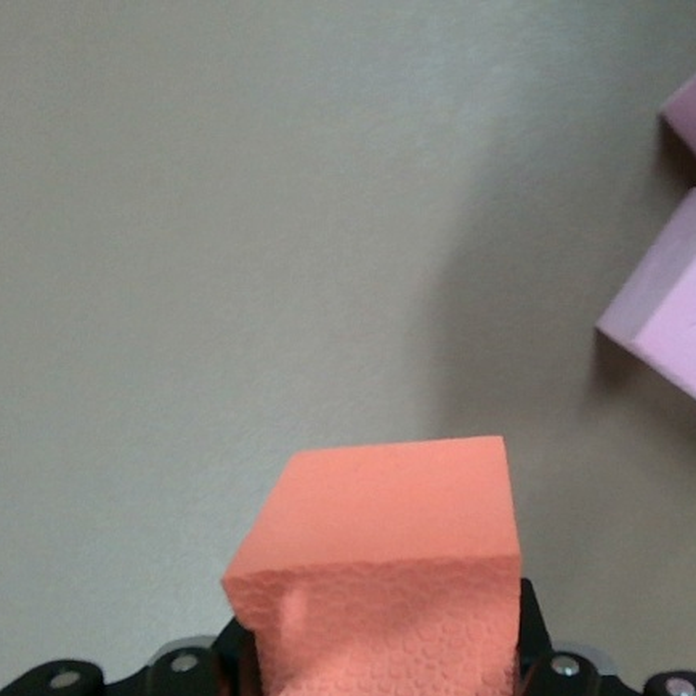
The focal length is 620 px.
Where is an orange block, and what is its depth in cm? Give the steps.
Position in the image: (371, 578)
Edge pixels: (231, 603), (518, 603)
Size in pixels = 518 - 231 = 287 px
True size ~ 5.6 cm
Distance from the camera = focal length * true size / size in pixels = 620 * 5.6 / 287 = 12.1 cm
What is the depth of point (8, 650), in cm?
28.9
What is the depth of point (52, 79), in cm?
23.9
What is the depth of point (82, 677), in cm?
10.6
